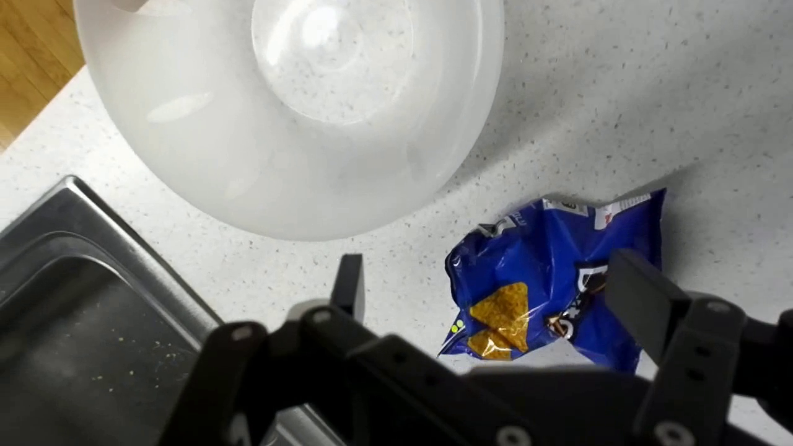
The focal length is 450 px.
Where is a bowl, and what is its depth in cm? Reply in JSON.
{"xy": [298, 107], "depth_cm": 30.3}
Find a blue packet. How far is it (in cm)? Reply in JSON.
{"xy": [527, 264], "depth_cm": 28.2}
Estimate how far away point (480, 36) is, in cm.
22.1
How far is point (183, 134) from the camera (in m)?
0.25
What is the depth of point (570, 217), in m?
0.29
